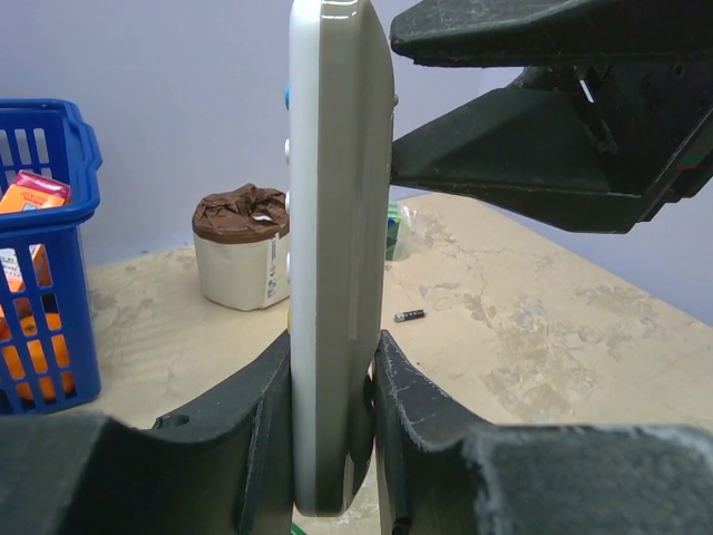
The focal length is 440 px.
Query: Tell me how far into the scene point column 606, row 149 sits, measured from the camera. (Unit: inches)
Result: about 5.6 inches
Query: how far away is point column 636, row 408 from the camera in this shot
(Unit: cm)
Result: about 47.3 centimetres
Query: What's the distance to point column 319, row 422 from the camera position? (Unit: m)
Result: about 0.104 metres
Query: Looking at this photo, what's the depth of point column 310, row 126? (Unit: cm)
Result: about 8.4 centimetres
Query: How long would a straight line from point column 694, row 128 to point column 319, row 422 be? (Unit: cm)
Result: about 12.2 centimetres
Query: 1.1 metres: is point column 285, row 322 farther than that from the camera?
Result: no
